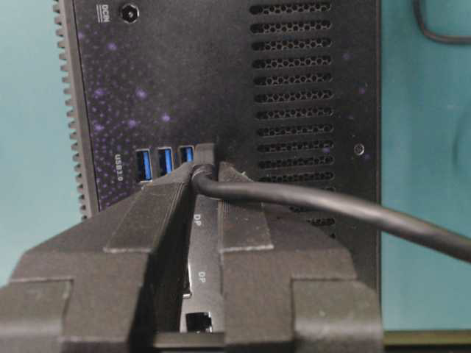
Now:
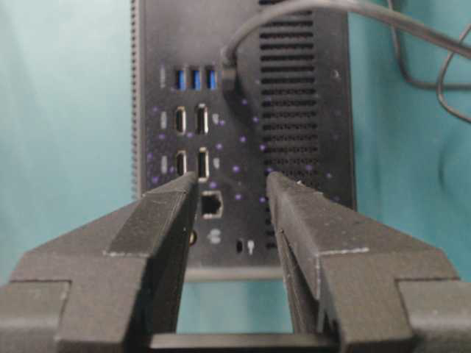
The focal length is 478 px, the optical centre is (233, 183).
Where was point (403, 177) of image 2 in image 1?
[412, 152]
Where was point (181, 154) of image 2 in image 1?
hidden
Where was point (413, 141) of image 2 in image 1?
[426, 109]
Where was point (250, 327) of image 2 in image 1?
hidden
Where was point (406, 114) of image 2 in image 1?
[421, 76]
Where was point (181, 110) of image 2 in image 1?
hidden
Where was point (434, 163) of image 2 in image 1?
[448, 135]
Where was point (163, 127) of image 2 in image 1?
hidden
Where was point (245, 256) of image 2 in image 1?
out of view
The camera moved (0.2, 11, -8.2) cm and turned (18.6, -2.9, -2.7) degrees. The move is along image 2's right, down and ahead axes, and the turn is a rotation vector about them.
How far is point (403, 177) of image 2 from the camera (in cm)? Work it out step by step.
In image 1: (412, 152)
Lens distortion: small
Corrected for the turn = (412, 152) rotated by (-18.6, 2.9, 2.7) degrees = (445, 321)
Parallax in y = 321 - 177 = 144 px
Pixels from centre = 321 - 183 = 138 px
Depth = (focal length · move down - pixels from centre · move ahead) / parallax = (478 · 11 - 138 · (-8.2)) / 144 = (5258 - (-1131.6)) / 144 = 6389.6 / 144 = 44.4 cm
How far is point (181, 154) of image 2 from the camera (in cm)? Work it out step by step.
In image 1: hidden, so can't triangulate
Depth by eye ≈ 25.3 cm
